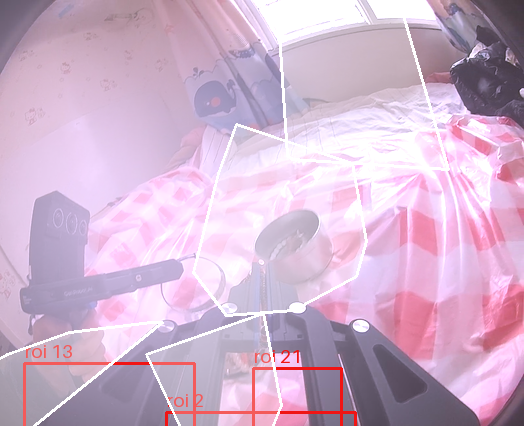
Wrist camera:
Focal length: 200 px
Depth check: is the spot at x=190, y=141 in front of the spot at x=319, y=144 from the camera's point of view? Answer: No.
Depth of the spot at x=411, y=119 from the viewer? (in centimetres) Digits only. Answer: 47.1
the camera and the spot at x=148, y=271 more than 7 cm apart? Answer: Yes.
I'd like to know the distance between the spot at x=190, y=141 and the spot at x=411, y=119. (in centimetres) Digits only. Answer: 94.8
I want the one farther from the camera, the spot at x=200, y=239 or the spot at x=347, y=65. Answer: spot at x=347, y=65
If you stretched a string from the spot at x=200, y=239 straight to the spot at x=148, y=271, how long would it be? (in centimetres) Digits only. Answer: 25.6
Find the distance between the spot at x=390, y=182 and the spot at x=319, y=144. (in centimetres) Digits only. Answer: 39.5
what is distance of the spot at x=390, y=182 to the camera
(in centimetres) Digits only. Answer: 28.0
